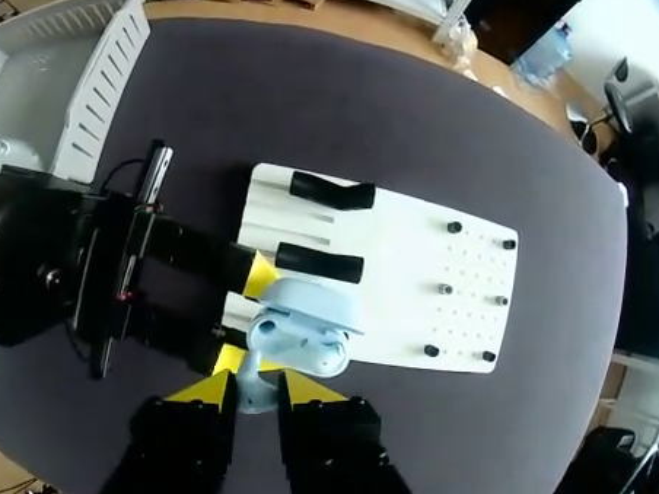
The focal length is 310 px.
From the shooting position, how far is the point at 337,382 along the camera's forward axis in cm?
27.1

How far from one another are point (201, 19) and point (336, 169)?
0.254 metres

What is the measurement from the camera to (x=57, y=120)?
0.792 ft

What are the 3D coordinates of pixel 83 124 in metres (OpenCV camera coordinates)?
(-0.216, -0.119, 0.199)

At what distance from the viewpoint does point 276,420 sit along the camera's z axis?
26.0 cm

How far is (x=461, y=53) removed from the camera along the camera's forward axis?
44.28 inches

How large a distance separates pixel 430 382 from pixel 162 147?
0.310m

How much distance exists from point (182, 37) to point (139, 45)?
0.053m

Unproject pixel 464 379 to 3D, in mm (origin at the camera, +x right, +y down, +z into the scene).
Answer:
(155, 140, 295)

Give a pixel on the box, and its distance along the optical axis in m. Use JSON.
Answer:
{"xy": [60, 63], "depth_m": 0.240}

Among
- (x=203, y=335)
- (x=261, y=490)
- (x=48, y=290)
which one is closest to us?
(x=48, y=290)

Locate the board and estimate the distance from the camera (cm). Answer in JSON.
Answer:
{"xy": [400, 273], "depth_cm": 28.1}

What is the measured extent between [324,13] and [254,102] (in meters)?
1.221

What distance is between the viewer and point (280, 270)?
0.261 metres

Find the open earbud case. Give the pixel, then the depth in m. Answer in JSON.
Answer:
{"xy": [306, 331], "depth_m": 0.135}

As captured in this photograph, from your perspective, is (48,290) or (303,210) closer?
(48,290)

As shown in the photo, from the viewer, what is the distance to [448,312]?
28.8 centimetres

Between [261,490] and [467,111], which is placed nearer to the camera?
[261,490]

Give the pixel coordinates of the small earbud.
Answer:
(252,397)

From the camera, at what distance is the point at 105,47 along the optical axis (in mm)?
186

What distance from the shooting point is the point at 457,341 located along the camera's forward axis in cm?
28.8
